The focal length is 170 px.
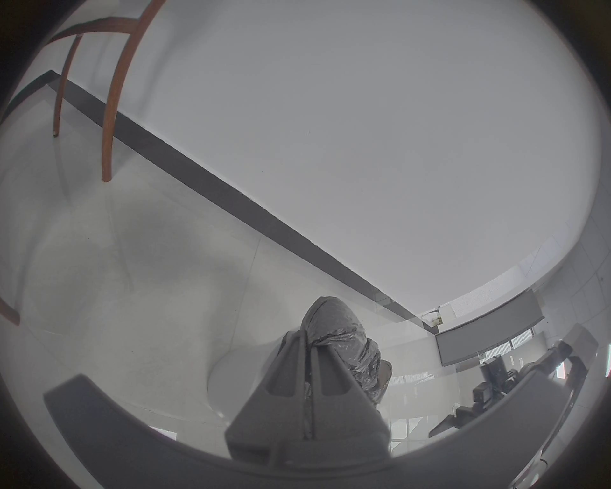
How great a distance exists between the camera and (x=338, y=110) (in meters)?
0.287

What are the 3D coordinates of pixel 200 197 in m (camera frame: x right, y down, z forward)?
(-0.326, -0.148, 0.443)

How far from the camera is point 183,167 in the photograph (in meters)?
0.377

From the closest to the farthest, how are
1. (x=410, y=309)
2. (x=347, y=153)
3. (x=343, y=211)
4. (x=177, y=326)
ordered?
1. (x=177, y=326)
2. (x=347, y=153)
3. (x=343, y=211)
4. (x=410, y=309)

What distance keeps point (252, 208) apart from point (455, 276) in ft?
3.567

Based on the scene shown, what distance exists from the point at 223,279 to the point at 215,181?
277 millimetres

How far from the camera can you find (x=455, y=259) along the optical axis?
626 mm

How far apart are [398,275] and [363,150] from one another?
61.2 centimetres

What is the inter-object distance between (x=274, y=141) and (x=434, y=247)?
694 mm

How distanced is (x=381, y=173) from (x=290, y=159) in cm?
23.4

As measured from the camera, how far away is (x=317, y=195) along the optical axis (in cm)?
45.1

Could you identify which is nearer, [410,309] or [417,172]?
[417,172]

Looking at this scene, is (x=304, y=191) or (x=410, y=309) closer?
(x=304, y=191)

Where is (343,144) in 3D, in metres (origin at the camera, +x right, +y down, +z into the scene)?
(0.085, -0.235, 0.341)

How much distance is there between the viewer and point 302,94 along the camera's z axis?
264mm

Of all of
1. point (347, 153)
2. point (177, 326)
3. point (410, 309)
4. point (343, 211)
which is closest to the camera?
point (177, 326)

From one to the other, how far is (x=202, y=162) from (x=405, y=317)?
1.627 m

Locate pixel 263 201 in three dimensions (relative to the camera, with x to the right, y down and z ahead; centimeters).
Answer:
(-12.7, -13.2, 47.0)

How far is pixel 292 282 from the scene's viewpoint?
1.820 feet

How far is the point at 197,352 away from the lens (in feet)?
0.847

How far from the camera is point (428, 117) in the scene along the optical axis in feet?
0.855

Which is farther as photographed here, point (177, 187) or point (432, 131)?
point (177, 187)

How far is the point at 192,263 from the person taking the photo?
1.131 feet
